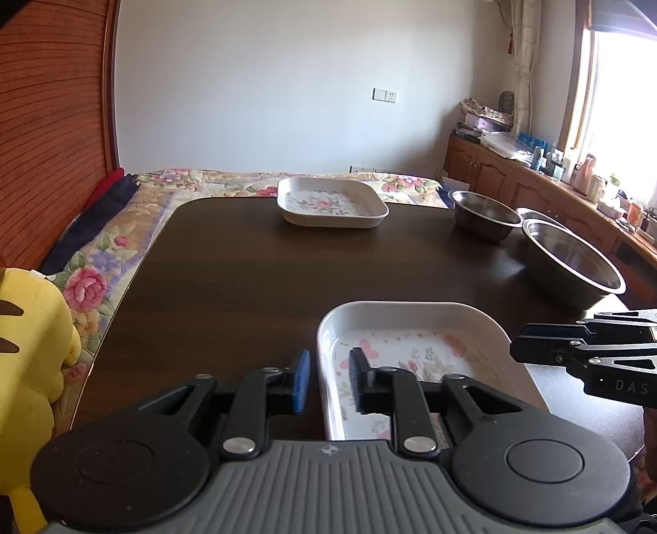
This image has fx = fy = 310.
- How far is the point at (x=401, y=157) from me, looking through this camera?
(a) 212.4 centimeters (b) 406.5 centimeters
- a
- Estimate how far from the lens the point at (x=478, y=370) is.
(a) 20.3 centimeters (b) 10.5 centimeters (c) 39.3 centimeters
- a
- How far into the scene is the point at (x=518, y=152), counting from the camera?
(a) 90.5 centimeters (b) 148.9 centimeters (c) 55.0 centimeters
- b
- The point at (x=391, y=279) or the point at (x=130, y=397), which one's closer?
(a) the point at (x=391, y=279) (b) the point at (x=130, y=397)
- b
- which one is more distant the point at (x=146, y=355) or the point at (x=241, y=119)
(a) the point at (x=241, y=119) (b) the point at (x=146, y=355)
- a
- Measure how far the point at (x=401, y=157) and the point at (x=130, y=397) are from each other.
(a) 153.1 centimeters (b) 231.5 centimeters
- b
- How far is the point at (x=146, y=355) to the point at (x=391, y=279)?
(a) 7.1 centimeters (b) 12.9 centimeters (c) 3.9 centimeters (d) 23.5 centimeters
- d
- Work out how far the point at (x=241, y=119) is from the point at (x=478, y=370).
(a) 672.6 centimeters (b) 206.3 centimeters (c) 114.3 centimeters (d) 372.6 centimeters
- b
